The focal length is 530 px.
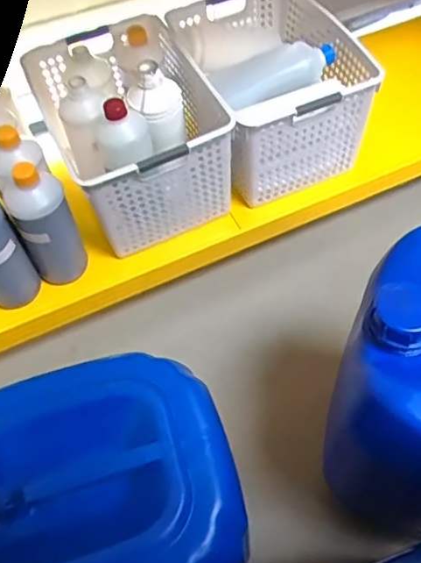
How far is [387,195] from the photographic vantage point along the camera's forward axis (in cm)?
106.0

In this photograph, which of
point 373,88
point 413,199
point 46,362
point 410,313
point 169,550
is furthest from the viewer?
point 413,199

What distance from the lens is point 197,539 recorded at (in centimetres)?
47.4

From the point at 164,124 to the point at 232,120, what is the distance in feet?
0.436

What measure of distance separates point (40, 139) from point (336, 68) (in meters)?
0.573

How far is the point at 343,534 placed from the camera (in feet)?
2.600

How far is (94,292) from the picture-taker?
0.920 metres

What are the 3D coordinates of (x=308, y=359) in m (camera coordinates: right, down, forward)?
(0.167, 0.133, 0.897)

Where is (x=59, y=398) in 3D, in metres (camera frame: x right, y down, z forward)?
(-0.152, 0.119, 0.546)

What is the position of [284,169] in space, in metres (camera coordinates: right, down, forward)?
(0.127, -0.192, 0.918)

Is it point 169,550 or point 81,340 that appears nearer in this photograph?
point 169,550

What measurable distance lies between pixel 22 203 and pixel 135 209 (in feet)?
0.538

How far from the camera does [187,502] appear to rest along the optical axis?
48.4 centimetres

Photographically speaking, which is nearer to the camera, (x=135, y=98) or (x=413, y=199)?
(x=135, y=98)

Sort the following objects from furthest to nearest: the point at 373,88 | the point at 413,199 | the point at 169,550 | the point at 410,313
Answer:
1. the point at 413,199
2. the point at 373,88
3. the point at 410,313
4. the point at 169,550

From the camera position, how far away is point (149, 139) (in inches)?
33.52

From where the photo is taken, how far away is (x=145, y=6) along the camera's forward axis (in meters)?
1.137

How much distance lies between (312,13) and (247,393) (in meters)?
0.721

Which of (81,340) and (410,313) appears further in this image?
(81,340)

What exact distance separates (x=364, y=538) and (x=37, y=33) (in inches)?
44.77

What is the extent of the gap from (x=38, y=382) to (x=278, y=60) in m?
0.672

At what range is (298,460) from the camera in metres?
0.836

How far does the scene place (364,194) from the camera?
1.034 m
